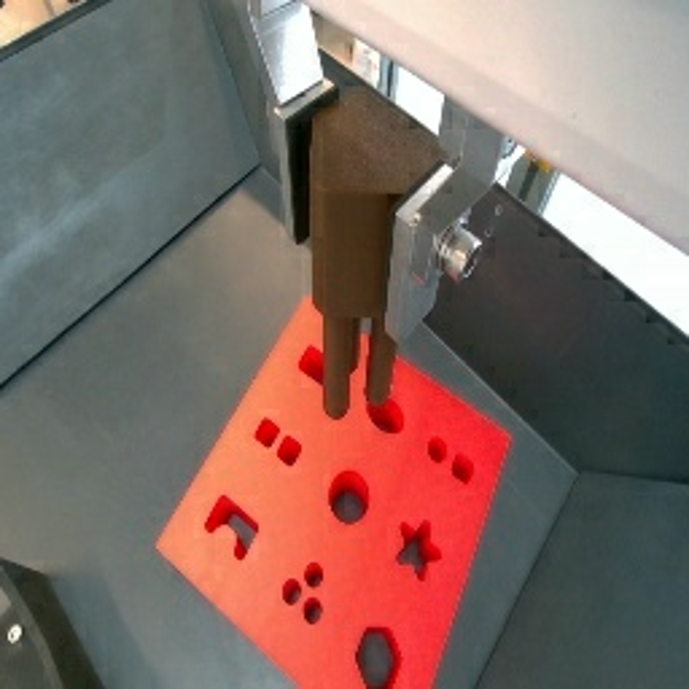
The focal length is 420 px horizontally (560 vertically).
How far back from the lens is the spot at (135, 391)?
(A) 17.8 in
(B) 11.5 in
A
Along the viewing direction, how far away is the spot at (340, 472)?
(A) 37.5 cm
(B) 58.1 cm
A
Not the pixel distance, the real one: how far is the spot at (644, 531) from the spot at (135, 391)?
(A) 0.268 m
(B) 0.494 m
B
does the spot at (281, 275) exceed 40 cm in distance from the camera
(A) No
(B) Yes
B
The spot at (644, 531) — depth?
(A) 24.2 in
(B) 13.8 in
B
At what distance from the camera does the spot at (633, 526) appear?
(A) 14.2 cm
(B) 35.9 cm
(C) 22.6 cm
B
